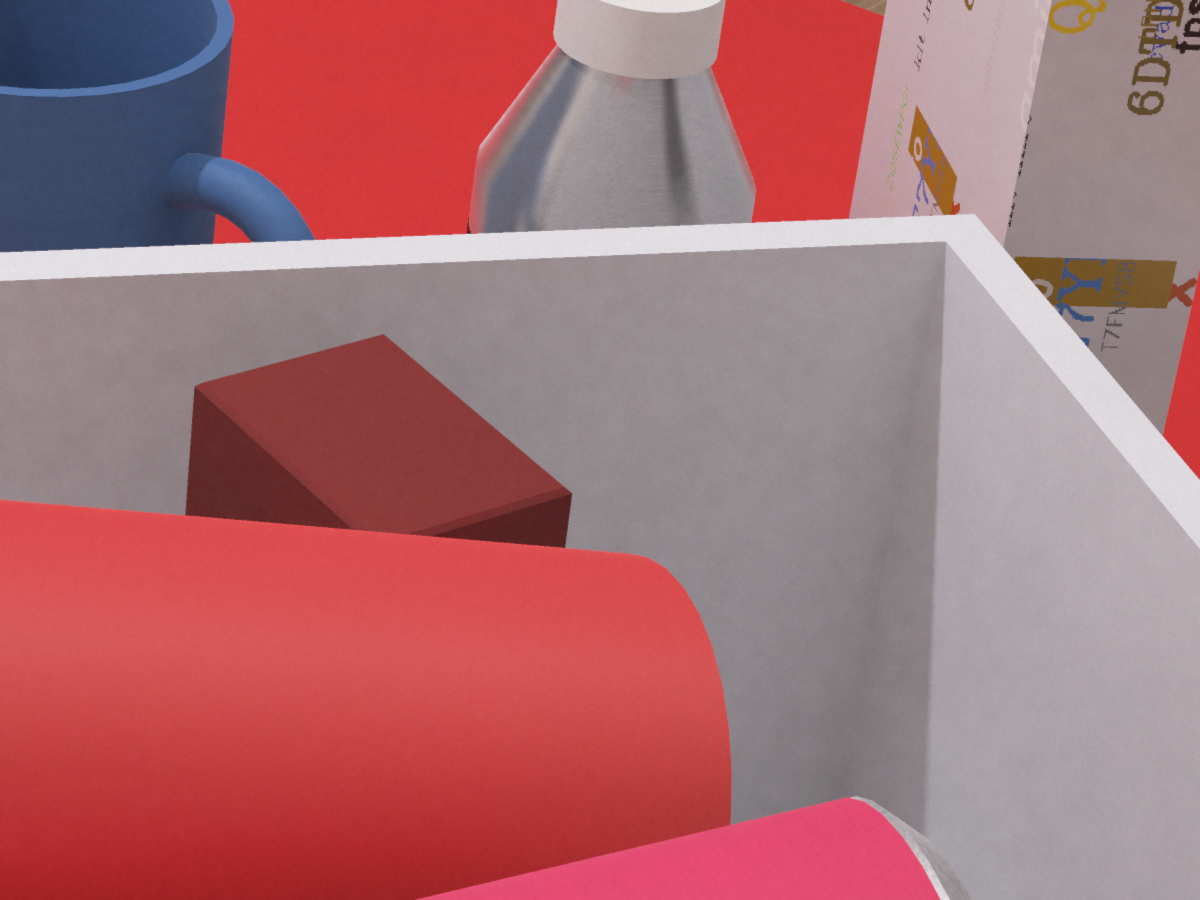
Comparing how far pixel (x=735, y=185) and pixel (x=605, y=641) are from the camera, the nearer is pixel (x=605, y=641).
The actual distance between pixel (x=605, y=641) and pixel (x=735, y=185) is close to 23.8 centimetres.
The straight-line distance between pixel (x=1047, y=880) and pixel (x=1, y=210) is 21.6 centimetres.
The estimated depth of pixel (x=1, y=210) from the camera is 73.6 centimetres.
